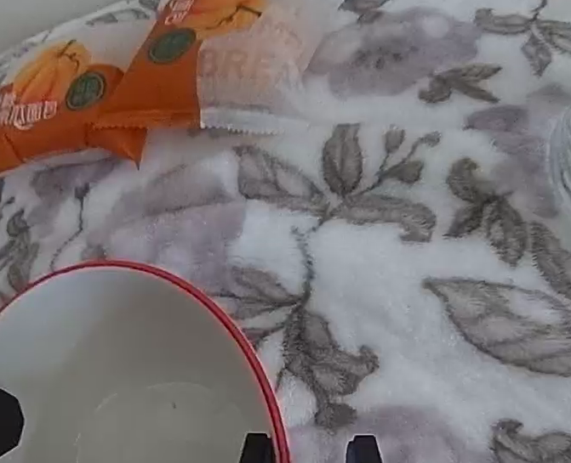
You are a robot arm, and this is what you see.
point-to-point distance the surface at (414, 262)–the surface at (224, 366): 7 cm
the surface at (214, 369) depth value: 16 cm
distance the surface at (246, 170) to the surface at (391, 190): 6 cm
